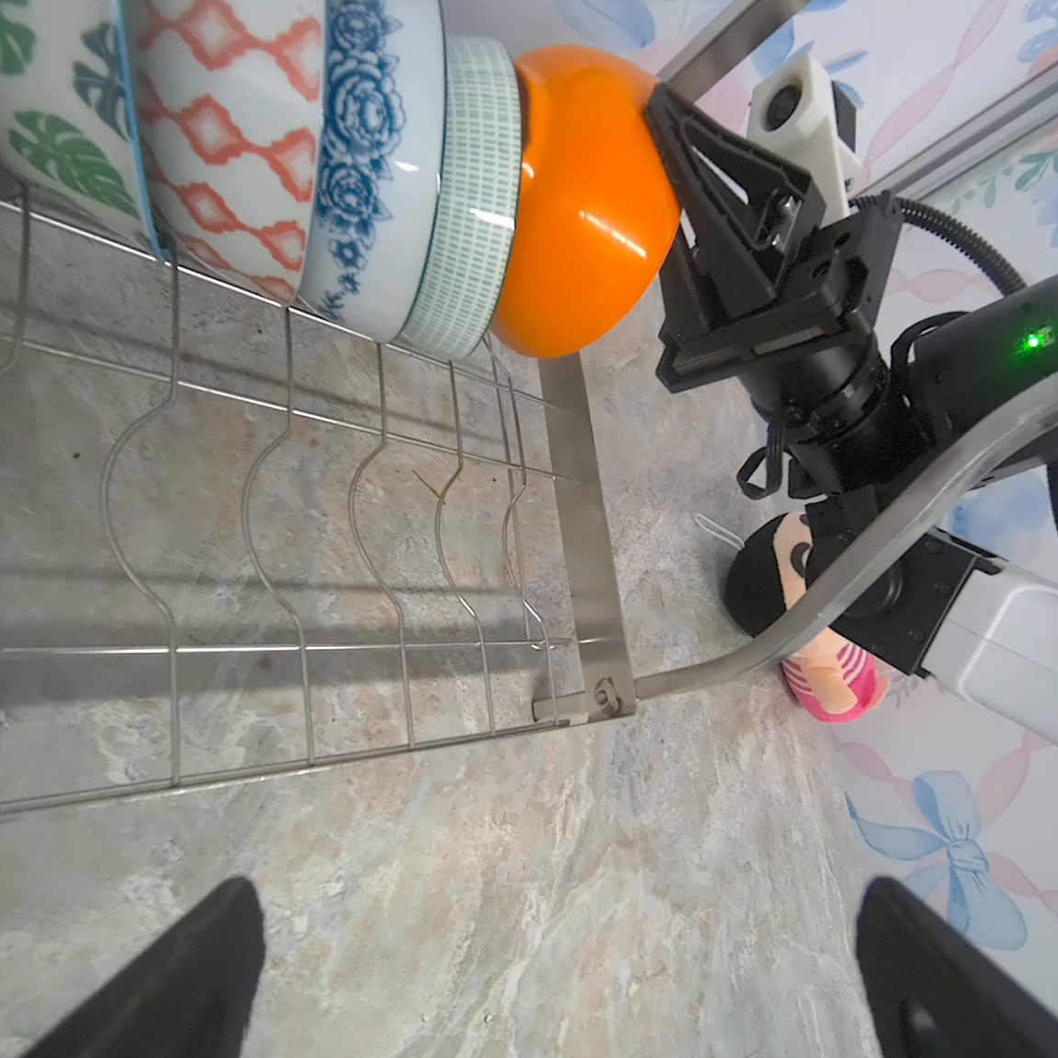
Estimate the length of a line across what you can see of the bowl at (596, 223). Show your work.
Actual size ≈ 6.2 cm
Opposite edges: (520, 198), (680, 212)
Size in pixels = √((680 − 520)² + (212 − 198)²) = 161 px
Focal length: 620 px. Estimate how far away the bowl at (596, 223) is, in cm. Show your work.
Depth = focal length × actual size / size in pixels = 620 × 6.2 / 161 = 23.9 cm
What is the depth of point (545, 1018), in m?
0.287
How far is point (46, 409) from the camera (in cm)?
20.8
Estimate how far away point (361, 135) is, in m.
0.186
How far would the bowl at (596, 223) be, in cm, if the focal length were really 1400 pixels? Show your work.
Depth = focal length × actual size / size in pixels = 1400 × 6.2 / 161 = 53.9 cm
